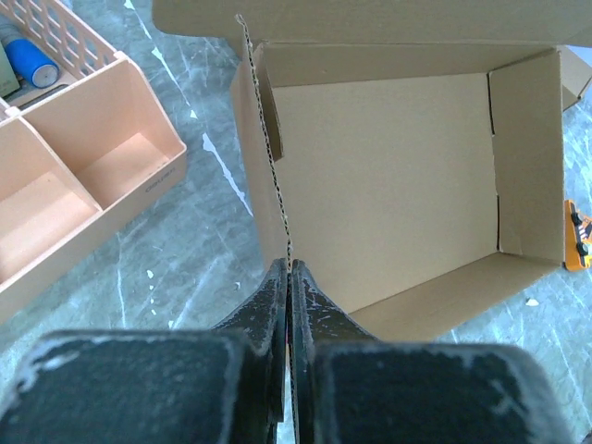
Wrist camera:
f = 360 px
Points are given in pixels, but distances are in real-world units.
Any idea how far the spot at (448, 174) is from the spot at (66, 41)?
roughly 34.8 centimetres
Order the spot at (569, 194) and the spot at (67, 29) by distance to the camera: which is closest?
the spot at (67, 29)
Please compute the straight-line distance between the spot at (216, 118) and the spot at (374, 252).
roughly 20.4 centimetres
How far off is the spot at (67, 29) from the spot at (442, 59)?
roughly 29.1 centimetres
